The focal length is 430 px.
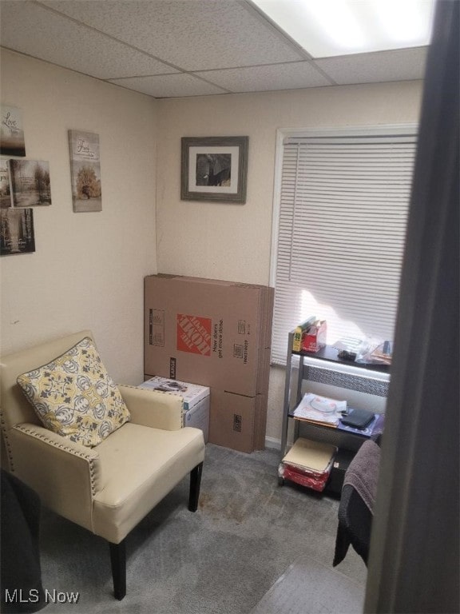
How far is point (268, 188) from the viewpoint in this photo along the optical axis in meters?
2.67

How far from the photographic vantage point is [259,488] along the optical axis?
2.54m

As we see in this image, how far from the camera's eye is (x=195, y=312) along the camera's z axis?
2838 mm

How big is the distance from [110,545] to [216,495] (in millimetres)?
819

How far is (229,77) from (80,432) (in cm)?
192

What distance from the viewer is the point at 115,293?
108 inches

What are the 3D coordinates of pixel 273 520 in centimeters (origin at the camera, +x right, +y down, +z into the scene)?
(23, 113, 228)

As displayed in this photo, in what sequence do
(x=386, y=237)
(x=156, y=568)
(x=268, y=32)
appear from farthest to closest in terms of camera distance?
(x=386, y=237)
(x=156, y=568)
(x=268, y=32)

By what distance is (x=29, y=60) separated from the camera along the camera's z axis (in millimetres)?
2014

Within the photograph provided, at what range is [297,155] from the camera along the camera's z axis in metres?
2.57

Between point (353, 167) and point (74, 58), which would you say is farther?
point (353, 167)

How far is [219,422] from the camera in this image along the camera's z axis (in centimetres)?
292

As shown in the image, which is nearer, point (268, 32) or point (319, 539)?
point (268, 32)

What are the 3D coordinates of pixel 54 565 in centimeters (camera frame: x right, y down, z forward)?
(-78, 114, 192)

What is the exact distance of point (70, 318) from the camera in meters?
2.44

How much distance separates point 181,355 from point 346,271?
1.22m

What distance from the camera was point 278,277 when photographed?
9.11ft

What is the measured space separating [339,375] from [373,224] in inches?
36.7

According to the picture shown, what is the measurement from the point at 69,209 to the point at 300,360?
162 centimetres

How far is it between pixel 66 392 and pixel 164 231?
4.62ft

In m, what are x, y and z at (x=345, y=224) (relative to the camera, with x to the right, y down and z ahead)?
(0.67, -0.48, 2.53)

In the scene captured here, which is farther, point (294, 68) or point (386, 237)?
point (386, 237)

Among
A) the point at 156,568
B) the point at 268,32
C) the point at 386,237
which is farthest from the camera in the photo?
the point at 386,237
